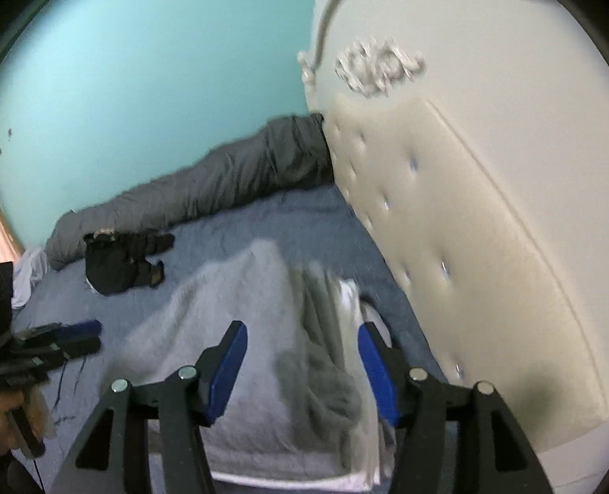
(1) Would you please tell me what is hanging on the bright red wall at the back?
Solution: The wall is light teal, not red.
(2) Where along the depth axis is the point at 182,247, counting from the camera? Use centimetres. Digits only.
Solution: 79.9
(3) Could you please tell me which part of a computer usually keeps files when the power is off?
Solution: The storage drive
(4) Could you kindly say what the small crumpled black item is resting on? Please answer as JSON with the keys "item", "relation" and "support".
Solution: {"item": "crumpled black item", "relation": "on", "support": "bed"}
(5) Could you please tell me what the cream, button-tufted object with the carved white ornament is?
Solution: It is a padded headboard.
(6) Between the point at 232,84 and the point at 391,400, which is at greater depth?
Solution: point at 232,84
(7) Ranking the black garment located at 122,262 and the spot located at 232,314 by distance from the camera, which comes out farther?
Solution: black garment
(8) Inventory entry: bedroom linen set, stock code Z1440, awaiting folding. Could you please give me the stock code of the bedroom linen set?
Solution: Z1440
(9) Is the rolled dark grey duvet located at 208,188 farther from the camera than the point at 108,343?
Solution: yes
